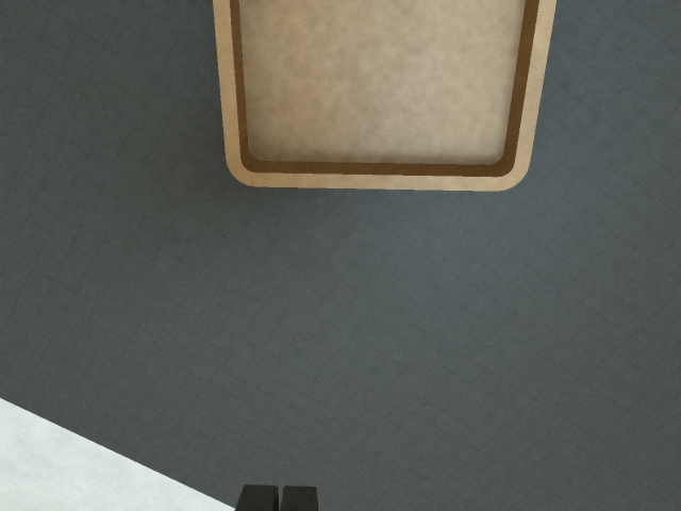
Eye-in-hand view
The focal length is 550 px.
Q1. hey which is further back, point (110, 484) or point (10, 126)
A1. point (110, 484)

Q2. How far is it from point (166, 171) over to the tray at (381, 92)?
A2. 3.3 inches

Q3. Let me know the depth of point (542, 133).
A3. 7.6 inches

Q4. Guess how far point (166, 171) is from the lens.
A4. 8.0 inches

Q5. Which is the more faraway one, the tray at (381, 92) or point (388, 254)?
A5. point (388, 254)

